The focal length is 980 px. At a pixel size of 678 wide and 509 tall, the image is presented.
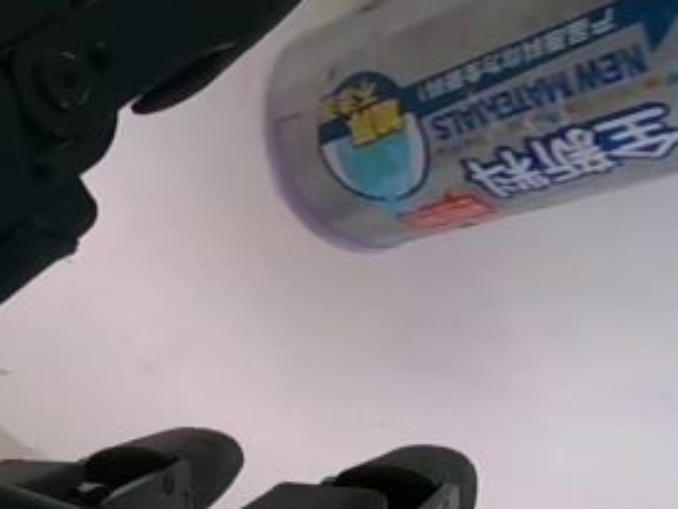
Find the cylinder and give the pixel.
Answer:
(594,80)

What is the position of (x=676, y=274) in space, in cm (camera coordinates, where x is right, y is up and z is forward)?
(7.2, -0.5, 22.2)

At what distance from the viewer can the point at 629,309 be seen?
0.776ft

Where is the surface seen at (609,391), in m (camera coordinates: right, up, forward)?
(0.069, -0.036, 0.260)

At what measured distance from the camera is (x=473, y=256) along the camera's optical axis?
252mm

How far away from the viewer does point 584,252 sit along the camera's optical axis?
231 mm

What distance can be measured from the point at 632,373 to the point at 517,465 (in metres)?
0.066

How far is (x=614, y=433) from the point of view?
27.1cm

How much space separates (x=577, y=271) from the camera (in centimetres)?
23.7

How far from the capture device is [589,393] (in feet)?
0.866

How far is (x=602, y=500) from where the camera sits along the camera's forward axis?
0.296 metres

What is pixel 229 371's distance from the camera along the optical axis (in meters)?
0.354
